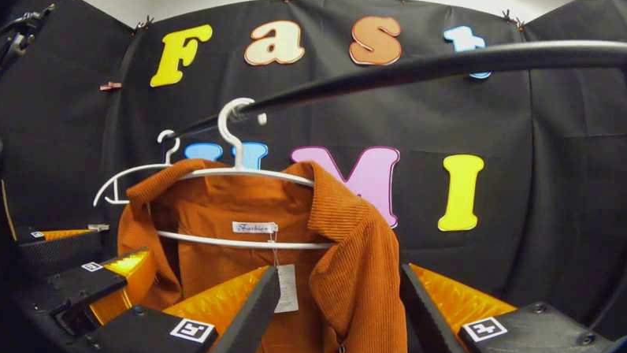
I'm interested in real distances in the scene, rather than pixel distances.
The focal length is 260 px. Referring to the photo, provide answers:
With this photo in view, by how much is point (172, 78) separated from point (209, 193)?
2.736 feet

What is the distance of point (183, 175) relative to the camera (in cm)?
26.8

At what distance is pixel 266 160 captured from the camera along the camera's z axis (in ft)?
2.658

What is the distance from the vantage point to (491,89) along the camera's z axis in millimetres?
734

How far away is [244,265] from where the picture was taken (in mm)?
305

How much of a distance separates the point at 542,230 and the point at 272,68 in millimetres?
1241

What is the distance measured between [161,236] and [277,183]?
17.7cm

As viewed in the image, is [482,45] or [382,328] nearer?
[382,328]

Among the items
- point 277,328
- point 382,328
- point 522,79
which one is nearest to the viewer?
point 382,328

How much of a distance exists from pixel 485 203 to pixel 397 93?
547 mm

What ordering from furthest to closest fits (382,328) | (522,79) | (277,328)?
(522,79) > (277,328) > (382,328)

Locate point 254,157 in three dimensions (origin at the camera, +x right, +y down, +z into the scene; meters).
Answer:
(-0.195, -0.066, 0.809)

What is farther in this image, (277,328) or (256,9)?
(256,9)

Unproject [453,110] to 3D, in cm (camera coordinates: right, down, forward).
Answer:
(48.4, -25.5, 75.4)

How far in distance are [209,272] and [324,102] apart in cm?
67.6

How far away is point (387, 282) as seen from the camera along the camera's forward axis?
0.259 meters

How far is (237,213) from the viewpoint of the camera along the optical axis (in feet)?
0.996

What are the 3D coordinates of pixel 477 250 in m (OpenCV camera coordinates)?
(0.592, 0.327, 0.752)

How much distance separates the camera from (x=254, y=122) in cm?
81.4

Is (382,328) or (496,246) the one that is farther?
(496,246)

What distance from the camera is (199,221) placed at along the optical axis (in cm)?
29.2

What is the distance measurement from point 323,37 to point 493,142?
0.769 m

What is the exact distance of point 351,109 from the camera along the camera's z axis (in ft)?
2.581
